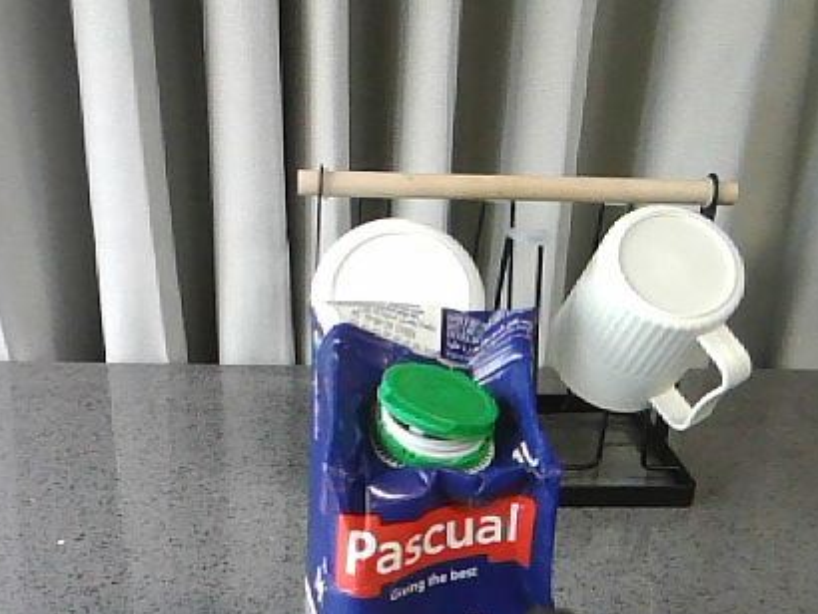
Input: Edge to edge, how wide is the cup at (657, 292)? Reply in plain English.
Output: The estimated width of the cup at (657, 292) is 4 in.
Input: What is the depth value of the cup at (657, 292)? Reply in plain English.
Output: From the lens, the cup at (657, 292) is about 19 in away.
